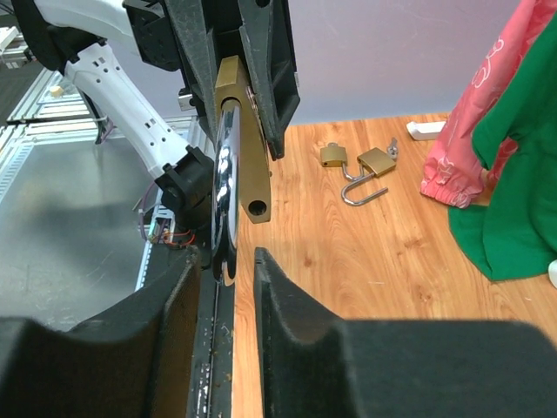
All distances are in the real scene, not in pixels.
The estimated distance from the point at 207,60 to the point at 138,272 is 0.489 m.
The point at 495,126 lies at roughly 0.470 m from the camera.
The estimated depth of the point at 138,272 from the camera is 0.595 m.
